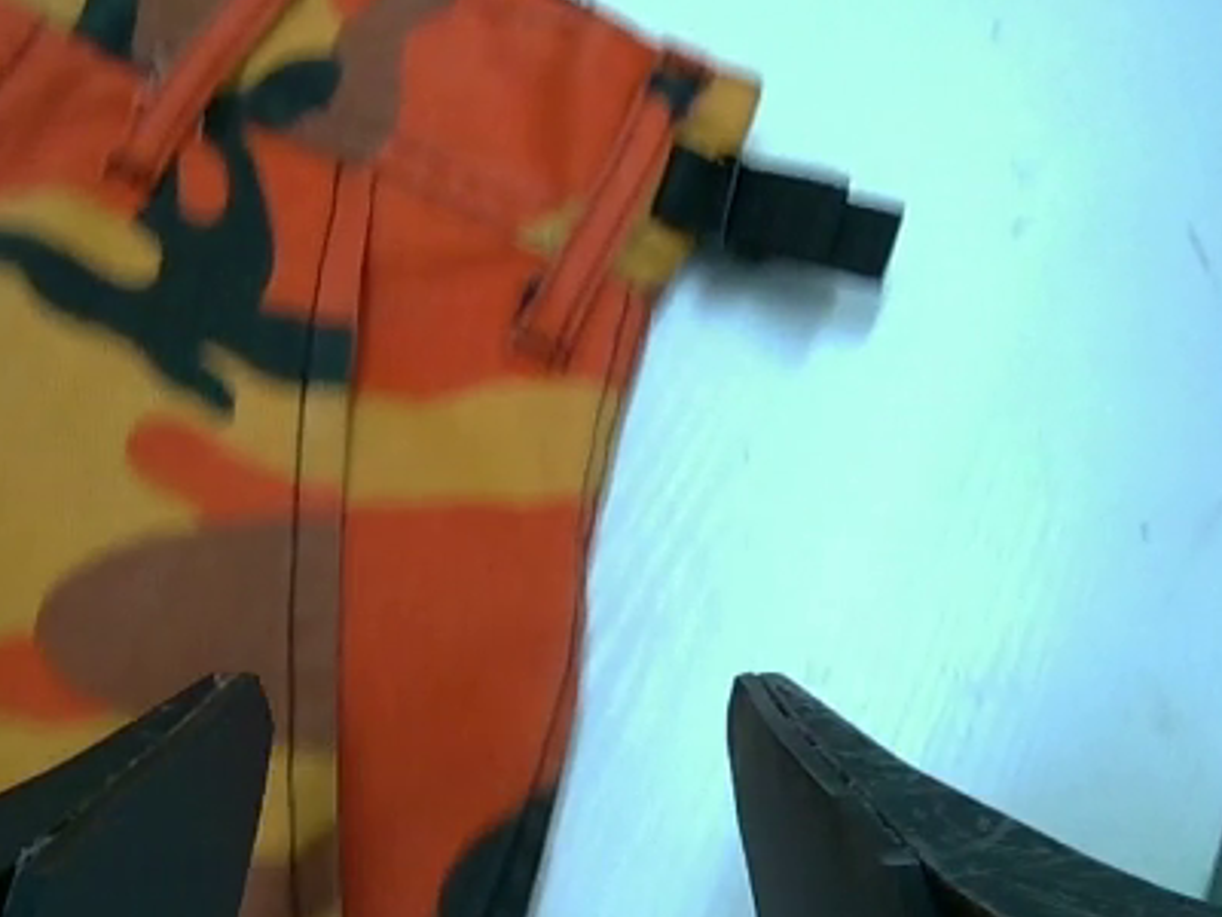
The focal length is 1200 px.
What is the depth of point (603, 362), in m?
0.208
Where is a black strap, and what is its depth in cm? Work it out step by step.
Position in the image: (750, 212)
Edges: (657, 191), (893, 240)
Size in pixels = sqrt((893 - 657)**2 + (240 - 191)**2) = 241 px
Real size ~ 4.4 cm
Depth = focal length * real size / size in pixels = 1200 * 4.4 / 241 = 21.9 cm
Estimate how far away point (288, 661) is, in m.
0.181
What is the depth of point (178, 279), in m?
0.196
